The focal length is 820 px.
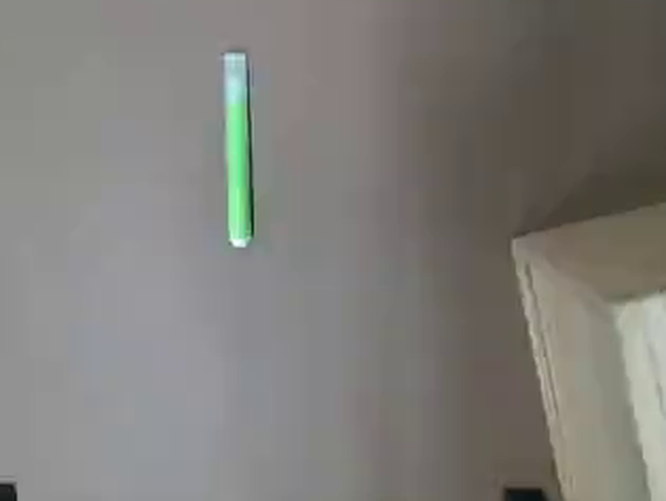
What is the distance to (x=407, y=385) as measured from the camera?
603 mm

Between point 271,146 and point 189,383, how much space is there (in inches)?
7.22

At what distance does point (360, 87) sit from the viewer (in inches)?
22.45

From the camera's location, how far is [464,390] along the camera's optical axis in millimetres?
604

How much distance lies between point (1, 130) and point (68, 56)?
0.072 m

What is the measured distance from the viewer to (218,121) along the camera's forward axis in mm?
573

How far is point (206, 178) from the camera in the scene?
578 millimetres

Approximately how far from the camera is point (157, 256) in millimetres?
587

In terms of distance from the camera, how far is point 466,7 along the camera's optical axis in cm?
56.3

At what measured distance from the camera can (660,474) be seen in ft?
1.281

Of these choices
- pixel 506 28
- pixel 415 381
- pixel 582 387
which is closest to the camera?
pixel 582 387

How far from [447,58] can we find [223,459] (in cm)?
33.3

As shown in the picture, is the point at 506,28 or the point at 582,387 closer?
the point at 582,387

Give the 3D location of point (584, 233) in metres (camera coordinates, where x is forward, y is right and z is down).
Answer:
(0.554, 0.168, -0.011)

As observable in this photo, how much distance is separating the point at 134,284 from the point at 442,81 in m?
0.262

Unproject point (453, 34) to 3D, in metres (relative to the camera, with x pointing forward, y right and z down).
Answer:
(0.566, 0.083, -0.149)

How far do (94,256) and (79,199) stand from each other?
0.042 m

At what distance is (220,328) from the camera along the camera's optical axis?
595mm

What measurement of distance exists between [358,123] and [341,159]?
2.8cm

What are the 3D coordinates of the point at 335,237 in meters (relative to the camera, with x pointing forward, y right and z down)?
(0.586, 0.001, -0.009)

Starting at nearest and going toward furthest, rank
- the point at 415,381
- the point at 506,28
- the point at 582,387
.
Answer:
1. the point at 582,387
2. the point at 506,28
3. the point at 415,381

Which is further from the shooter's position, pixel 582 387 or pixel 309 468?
pixel 309 468

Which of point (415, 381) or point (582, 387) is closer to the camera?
point (582, 387)
